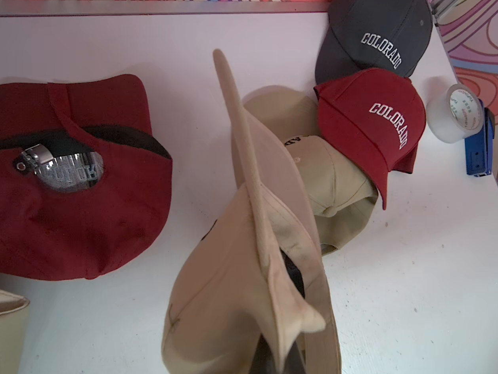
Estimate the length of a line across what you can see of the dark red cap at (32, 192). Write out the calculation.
Real size: about 21.4 cm
Opposite edges: (24, 82), (39, 279)
Size in pixels = sqrt((39 - 24)^2 + (279 - 82)^2) = 198 px
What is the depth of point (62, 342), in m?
0.280
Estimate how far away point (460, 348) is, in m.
0.450
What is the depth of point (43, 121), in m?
0.289
